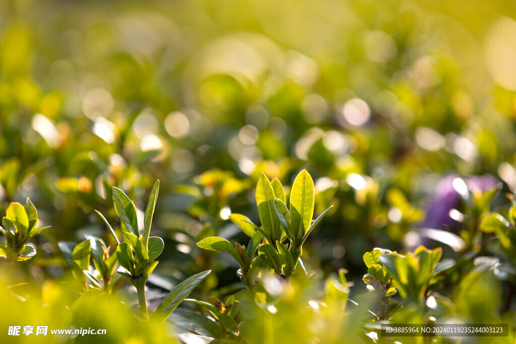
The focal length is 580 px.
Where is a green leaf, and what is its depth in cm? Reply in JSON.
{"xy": [302, 203], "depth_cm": 29.4}
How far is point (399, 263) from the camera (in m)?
0.285
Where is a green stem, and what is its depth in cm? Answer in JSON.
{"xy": [141, 295], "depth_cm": 29.5}
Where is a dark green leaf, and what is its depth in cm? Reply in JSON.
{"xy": [177, 296], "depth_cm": 29.0}
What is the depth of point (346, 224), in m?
0.401
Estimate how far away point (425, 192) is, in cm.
42.9
